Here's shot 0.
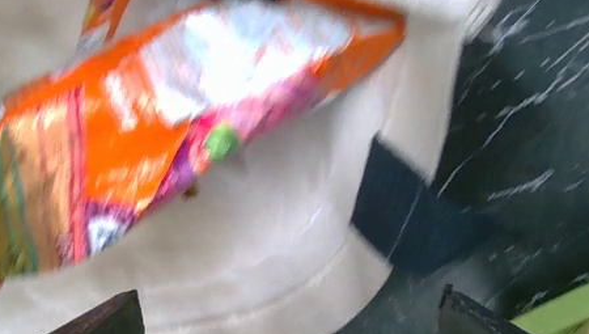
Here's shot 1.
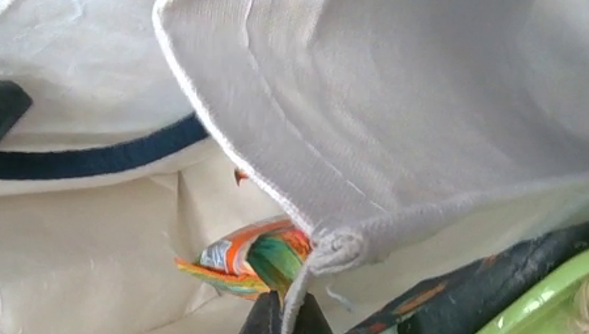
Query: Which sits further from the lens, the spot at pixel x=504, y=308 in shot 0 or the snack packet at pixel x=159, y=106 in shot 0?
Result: the spot at pixel x=504, y=308 in shot 0
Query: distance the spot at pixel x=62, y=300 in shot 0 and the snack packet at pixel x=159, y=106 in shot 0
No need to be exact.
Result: 116 mm
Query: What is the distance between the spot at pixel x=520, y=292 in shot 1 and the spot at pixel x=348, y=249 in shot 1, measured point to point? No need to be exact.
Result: 256 mm
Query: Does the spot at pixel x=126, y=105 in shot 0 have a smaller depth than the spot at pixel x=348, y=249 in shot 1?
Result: no
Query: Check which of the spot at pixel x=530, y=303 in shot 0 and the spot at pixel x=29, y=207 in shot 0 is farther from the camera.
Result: the spot at pixel x=530, y=303 in shot 0
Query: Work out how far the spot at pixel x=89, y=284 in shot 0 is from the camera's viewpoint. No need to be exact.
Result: 236 mm
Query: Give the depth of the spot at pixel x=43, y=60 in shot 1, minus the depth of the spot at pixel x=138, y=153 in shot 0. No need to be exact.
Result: 70 mm
